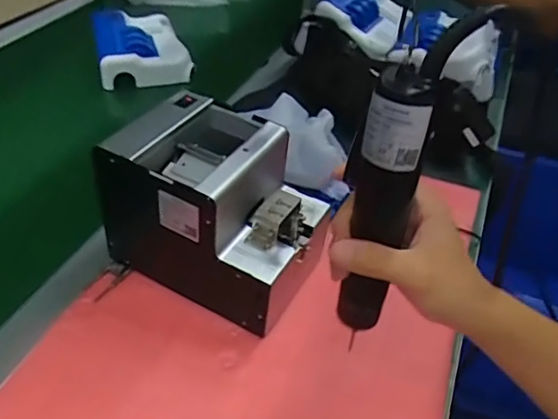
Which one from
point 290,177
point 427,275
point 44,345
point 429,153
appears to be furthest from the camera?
point 429,153

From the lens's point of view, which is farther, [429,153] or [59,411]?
[429,153]

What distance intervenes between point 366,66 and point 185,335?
50.2cm

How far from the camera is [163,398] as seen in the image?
43.2 centimetres

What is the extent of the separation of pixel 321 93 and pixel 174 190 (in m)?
0.542

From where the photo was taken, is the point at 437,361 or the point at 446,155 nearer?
the point at 437,361

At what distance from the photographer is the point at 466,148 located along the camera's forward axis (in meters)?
0.745

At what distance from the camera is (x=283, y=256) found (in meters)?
0.462

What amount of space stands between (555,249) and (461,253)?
2.897 ft

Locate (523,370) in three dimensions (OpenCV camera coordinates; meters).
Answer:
(0.175, 0.115, 0.379)

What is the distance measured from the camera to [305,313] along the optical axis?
0.493 metres

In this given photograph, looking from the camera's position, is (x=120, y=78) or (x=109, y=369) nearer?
(x=109, y=369)

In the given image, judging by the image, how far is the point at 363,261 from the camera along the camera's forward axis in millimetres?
336

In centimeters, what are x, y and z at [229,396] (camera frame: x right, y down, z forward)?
(-4.2, 15.7, 44.6)

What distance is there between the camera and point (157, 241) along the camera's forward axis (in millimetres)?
477

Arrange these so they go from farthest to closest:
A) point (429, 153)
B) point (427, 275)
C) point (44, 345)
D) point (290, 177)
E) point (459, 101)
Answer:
1. point (429, 153)
2. point (459, 101)
3. point (290, 177)
4. point (44, 345)
5. point (427, 275)

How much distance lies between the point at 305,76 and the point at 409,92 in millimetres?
633

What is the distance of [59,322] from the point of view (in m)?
0.482

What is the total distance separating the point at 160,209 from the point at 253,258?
0.089 meters

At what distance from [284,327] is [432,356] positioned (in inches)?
5.53

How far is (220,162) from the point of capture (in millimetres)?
469

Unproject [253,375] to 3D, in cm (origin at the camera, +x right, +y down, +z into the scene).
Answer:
(-2.2, 14.5, 46.4)

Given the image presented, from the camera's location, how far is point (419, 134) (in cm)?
29.1
